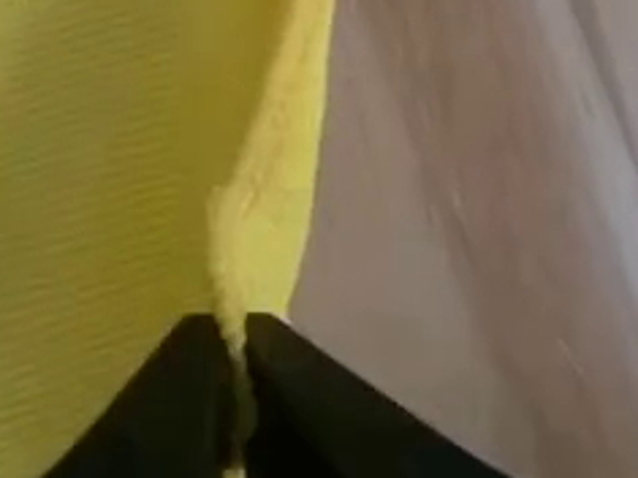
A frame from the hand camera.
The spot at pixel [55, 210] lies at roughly 13.4 cm from the camera.
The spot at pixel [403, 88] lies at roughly 16.2 cm from the camera.
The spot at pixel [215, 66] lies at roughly 14.4 cm from the camera.
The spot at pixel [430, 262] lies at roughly 16.1 cm from the camera.
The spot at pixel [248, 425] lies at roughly 9.7 cm from the camera.
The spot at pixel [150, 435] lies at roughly 7.1 cm from the camera.
